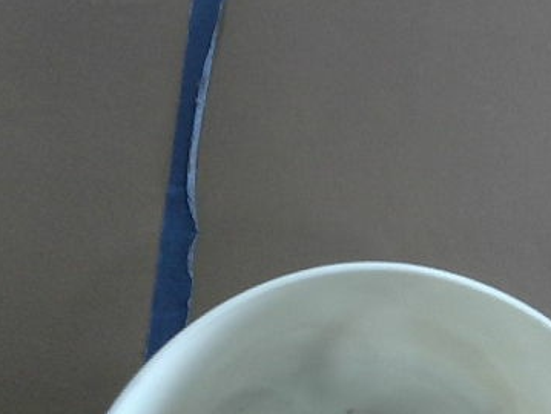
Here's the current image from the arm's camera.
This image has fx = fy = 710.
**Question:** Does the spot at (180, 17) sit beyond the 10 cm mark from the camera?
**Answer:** Yes.

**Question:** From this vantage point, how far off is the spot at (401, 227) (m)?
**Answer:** 0.196

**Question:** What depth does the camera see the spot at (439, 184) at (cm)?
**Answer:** 19.9

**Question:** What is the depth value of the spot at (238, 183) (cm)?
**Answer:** 20.1

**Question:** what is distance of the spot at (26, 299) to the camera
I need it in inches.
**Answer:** 7.8

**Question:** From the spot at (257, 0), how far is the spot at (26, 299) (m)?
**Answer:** 0.107

